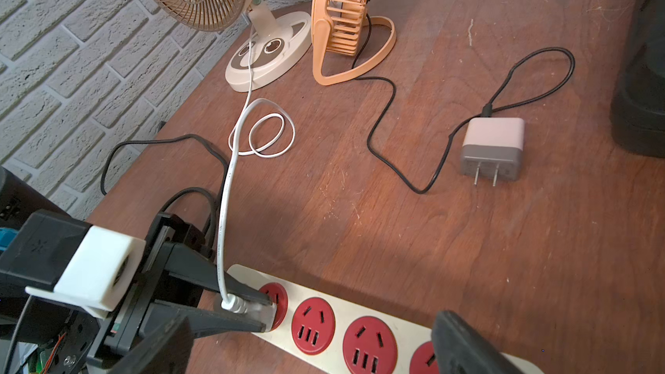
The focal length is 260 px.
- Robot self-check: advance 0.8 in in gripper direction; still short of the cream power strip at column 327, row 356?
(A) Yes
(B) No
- A
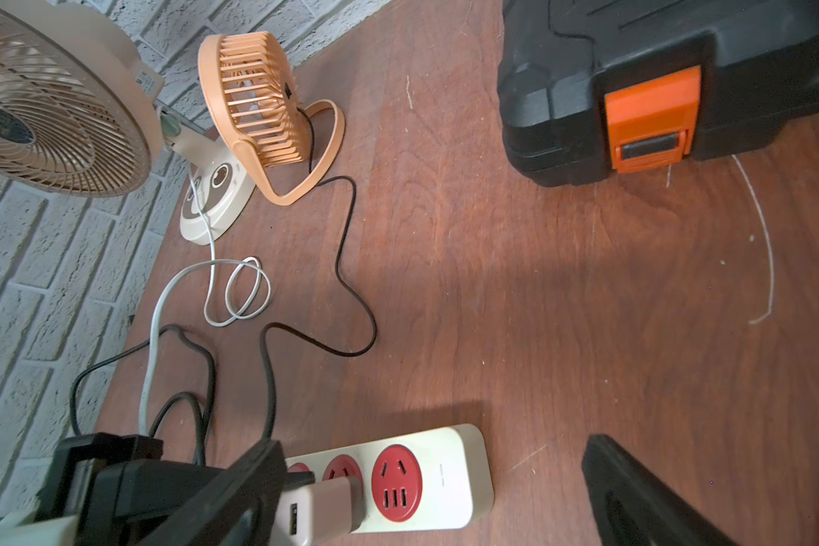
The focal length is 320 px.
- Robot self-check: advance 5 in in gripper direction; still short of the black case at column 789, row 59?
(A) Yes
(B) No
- B
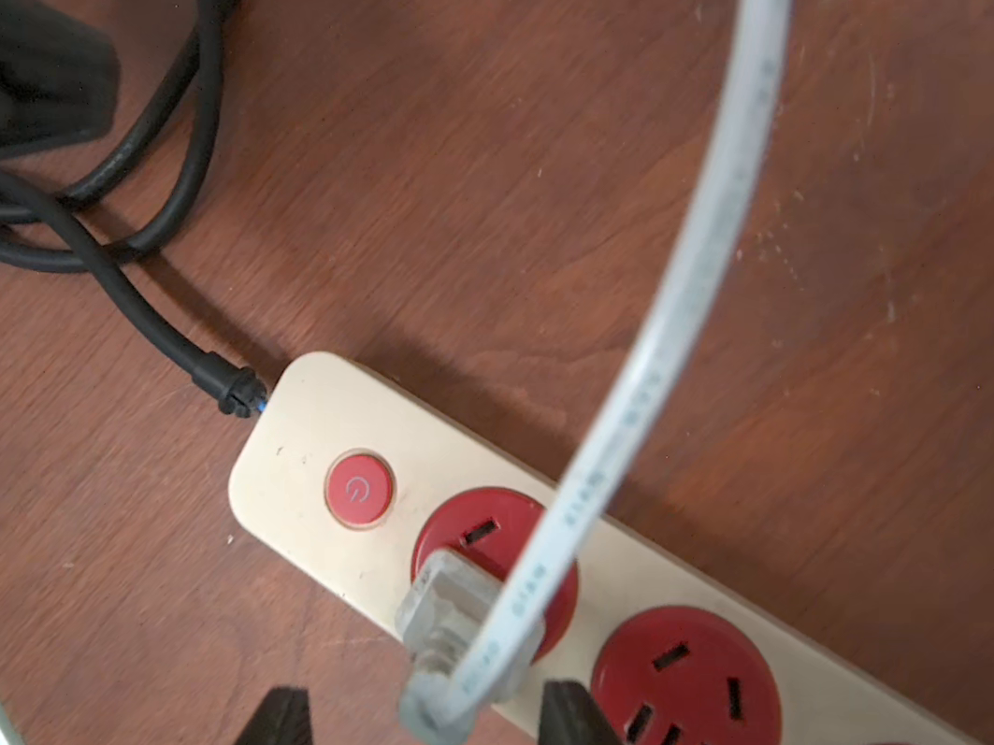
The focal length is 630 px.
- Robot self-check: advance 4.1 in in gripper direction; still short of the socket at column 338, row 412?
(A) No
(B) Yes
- A
